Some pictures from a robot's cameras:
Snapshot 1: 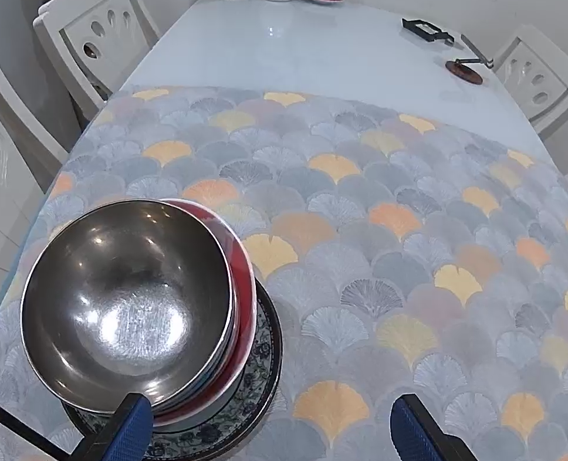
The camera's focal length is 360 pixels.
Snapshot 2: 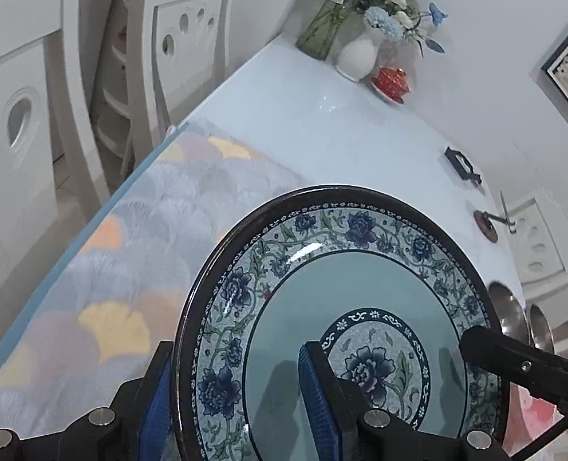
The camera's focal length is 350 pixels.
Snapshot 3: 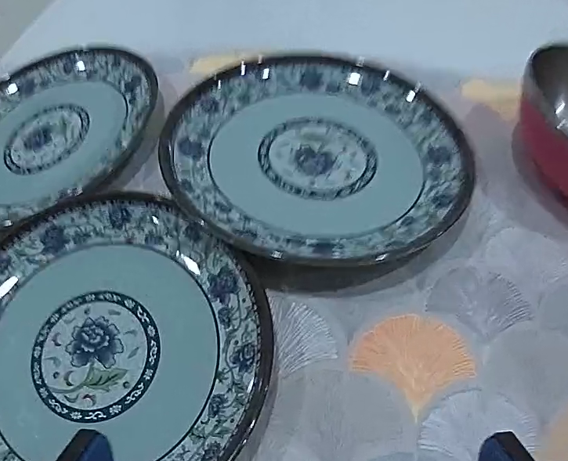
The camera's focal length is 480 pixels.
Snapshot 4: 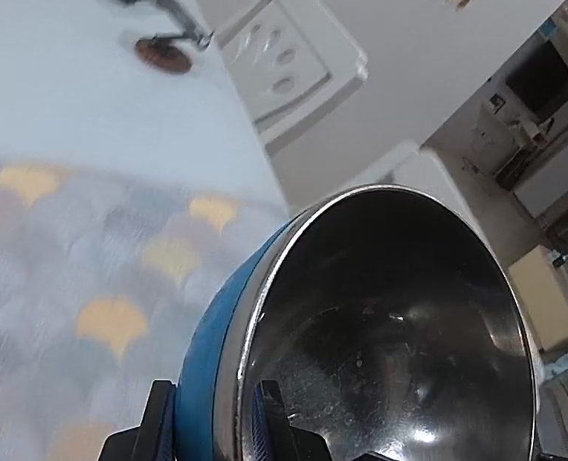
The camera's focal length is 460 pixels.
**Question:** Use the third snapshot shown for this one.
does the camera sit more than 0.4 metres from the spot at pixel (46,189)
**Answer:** Nope.

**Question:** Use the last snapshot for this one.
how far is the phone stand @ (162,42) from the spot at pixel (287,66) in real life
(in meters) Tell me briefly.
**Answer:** Close to 0.220 metres.

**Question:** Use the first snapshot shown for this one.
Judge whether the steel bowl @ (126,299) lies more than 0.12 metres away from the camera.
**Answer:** Yep.

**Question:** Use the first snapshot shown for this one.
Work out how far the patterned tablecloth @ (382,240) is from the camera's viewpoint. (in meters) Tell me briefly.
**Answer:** Somewhere near 0.349 metres.

